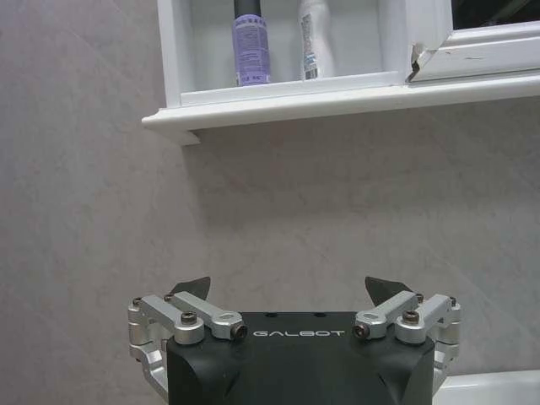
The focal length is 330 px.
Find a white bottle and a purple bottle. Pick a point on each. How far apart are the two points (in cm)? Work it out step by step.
White bottle: pixel (314, 13), depth ~ 42.5 cm
Purple bottle: pixel (250, 38), depth ~ 40.3 cm
Difference in the image plane ~ 9.3 cm
Depth difference = 42.5 - 40.3 = 2.2 cm
Straight-line distance = sqrt(difference in the image plane**2 + depth difference**2) = sqrt(9.3**2 + 2.2**2) = 9.6 cm
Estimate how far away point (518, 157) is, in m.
0.468
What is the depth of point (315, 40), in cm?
42.7
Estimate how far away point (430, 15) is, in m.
0.356
